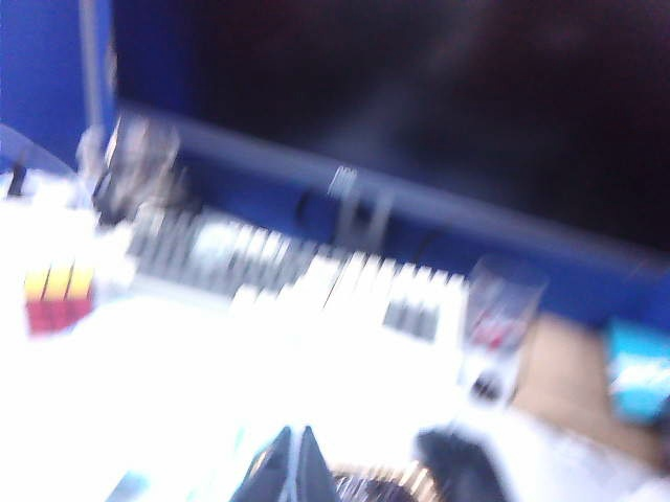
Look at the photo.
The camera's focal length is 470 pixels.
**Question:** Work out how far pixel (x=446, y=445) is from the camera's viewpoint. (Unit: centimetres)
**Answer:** About 38.1 centimetres.

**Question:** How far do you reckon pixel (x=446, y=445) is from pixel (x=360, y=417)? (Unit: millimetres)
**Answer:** About 83 millimetres.

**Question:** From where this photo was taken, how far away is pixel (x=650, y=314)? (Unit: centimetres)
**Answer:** About 55.4 centimetres.

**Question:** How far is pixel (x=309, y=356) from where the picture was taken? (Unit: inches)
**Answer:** About 19.0 inches.

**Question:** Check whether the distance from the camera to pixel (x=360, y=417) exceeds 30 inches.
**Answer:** No.

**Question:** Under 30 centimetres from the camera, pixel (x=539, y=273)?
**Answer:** No.

